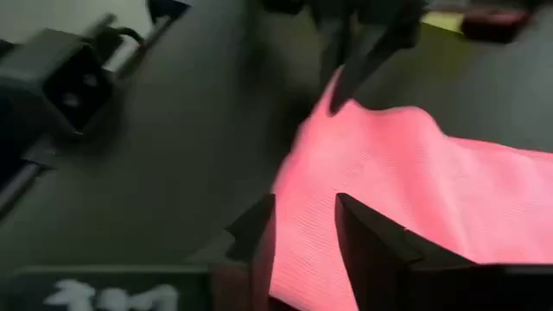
Taking the surface at (244, 187) as the reference, the surface at (505, 55) is farther away by 4.9 in.
Taking the surface at (51, 122) as the reference, the surface at (396, 163) is farther away by 1.5 in.
Taking the surface at (386, 269) as the reference, the surface at (144, 28) is farther away by 6.9 in.
The camera sees the surface at (370, 37) at a depth of 6.9 in.
Measured point to point, the surface at (244, 187) and the surface at (370, 37) are 4.8 in apart.
